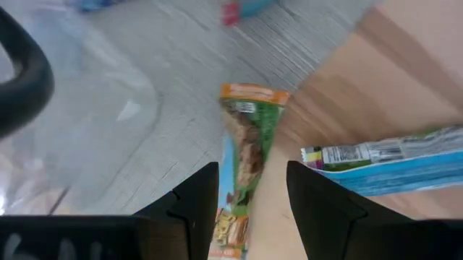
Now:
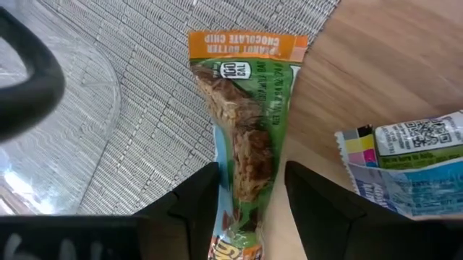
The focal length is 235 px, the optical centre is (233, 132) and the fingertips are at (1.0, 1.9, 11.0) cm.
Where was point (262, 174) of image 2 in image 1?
[255, 169]
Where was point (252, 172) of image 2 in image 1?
[250, 168]
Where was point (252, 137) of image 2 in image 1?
[252, 147]
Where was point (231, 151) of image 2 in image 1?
[237, 154]
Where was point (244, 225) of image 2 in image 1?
[241, 201]
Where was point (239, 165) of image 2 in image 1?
[242, 164]
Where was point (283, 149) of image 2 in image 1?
[268, 155]
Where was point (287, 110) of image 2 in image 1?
[274, 132]
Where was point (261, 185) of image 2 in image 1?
[254, 176]
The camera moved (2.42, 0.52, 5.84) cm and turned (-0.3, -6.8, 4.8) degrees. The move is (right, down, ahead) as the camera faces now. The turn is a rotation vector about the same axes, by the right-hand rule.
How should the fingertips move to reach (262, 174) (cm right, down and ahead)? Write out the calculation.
Match in image 1: (255, 169)
Lens distortion: small
With the camera's turn undone = (255, 169) rotated by (0.3, 6.8, -4.8) degrees = (287, 165)
Disparity in x = 287 - 262 = 25 px
Pixels from centre = 287 - 233 = 54 px
Depth = (focal length * move right - pixels from centre * move ahead) / disparity = (235 * 2.42 - 54 * 5.84) / 25 = (568.7 - 315.36) / 25 = 253.34 / 25 = 10.1 cm
Right of the camera = (x - centre x) * depth / focal length = (262 - 233) * 10.1 / 235 = 1.2 cm
Down from the camera = (y - centre y) * depth / focal length = (174 - 132) * 10.1 / 235 = 1.8 cm
From the fingertips = (right, down, depth) - fingertips = (1.2, 1.8, 10.1) - (1.0, 1.9, 11.0) = (0.2, -0.1, -0.9) cm
Between the fingers? yes
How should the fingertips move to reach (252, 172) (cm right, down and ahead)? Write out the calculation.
Match in image 1: (250, 168)
Lens distortion: small
With the camera's turn undone = (250, 168) rotated by (0.3, 6.8, -4.8) degrees = (281, 165)
Disparity in x = 281 - 252 = 29 px
Pixels from centre = 281 - 233 = 48 px
Depth = (focal length * move right - pixels from centre * move ahead) / disparity = (235 * 2.42 - 48 * 5.84) / 29 = (568.7 - 280.32) / 29 = 288.38 / 29 = 9.9 cm
Right of the camera = (x - centre x) * depth / focal length = (252 - 233) * 9.9 / 235 = 0.8 cm
Down from the camera = (y - centre y) * depth / focal length = (172 - 132) * 9.9 / 235 = 1.7 cm
From the fingertips = (right, down, depth) - fingertips = (0.8, 1.7, 9.9) - (1.0, 1.9, 11.0) = (-0.2, -0.2, -1.1) cm
Between the fingers? yes
